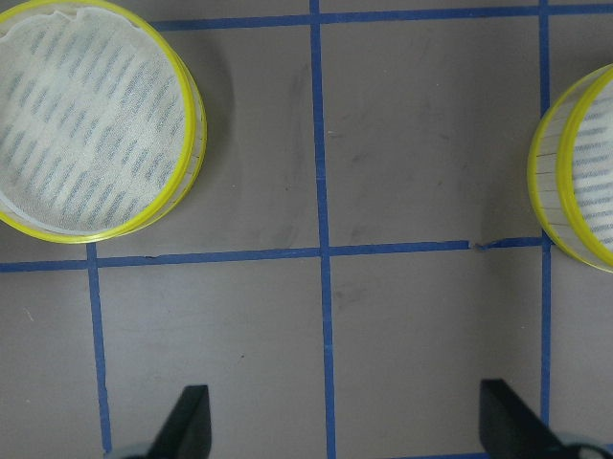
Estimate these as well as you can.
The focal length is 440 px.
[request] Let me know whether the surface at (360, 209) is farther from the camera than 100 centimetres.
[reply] Nope.
